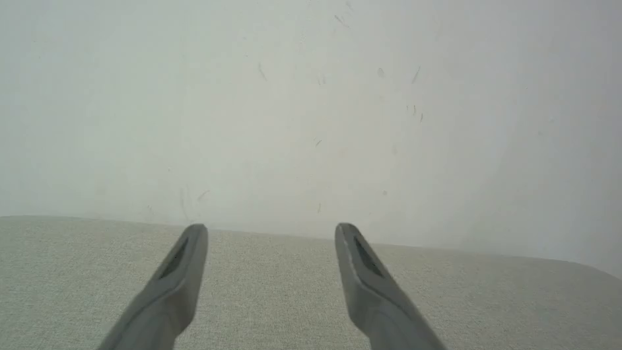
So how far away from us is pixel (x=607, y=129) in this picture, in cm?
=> 69.9 cm.
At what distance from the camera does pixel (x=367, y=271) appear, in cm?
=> I'd estimate 8.3 cm.
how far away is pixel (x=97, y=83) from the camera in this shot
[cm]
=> Roughly 49.2 cm from the viewpoint.
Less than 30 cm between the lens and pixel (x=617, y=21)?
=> No.
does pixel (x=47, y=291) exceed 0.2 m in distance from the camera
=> Yes.
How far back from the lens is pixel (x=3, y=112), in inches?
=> Roughly 18.8 in from the viewpoint.
